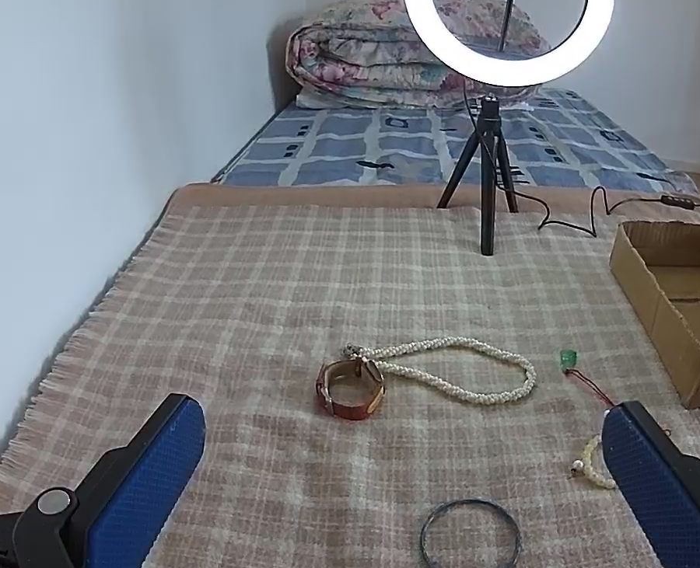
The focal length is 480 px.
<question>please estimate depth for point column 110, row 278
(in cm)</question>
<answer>~59.3 cm</answer>
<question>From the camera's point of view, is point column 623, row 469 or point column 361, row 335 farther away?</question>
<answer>Point column 361, row 335</answer>
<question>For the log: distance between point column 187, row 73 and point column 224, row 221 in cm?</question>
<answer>~29.9 cm</answer>
